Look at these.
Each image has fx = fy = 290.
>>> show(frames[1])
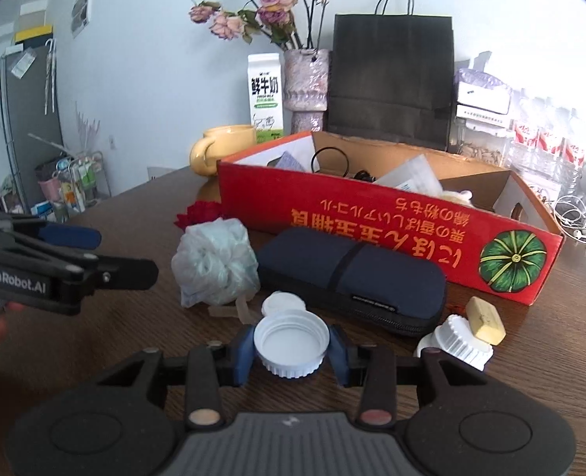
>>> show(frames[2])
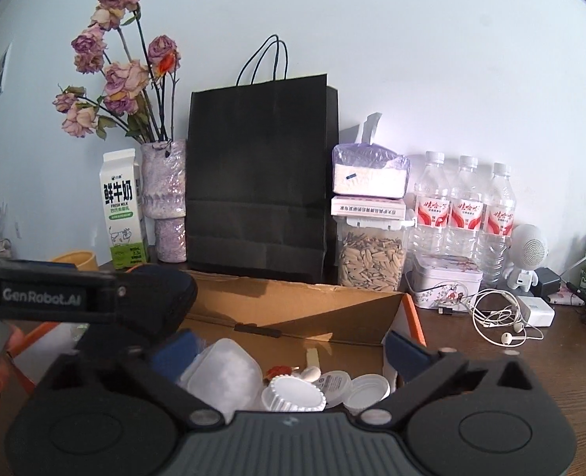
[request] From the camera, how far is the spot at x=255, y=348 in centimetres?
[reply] 30.3
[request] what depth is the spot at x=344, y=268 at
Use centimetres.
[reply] 43.2
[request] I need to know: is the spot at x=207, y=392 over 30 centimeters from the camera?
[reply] No.
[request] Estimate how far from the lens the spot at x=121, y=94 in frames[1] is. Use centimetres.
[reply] 114.5
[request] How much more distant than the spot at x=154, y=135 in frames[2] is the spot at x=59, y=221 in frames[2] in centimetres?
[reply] 34.6
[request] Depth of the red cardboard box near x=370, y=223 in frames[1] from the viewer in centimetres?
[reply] 23.4
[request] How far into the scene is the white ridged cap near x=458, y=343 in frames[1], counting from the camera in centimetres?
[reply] 13.4
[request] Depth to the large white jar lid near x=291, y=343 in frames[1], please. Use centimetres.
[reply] 13.4
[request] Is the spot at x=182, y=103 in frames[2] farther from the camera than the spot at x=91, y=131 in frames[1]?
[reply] No.
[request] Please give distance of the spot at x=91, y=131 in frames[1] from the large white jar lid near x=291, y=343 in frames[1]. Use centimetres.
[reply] 202.4
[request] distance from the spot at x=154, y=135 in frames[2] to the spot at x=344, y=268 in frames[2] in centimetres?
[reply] 42.2
